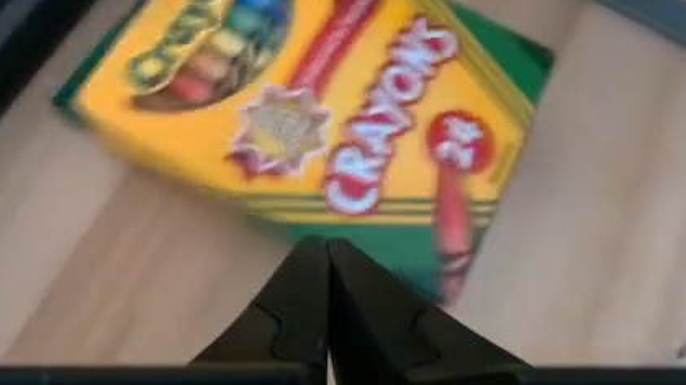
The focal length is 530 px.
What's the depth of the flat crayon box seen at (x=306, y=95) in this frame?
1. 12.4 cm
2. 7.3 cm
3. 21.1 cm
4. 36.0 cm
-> 1
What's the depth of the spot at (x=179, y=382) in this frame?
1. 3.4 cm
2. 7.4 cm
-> 1
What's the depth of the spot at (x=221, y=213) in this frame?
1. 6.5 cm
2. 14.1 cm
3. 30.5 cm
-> 2
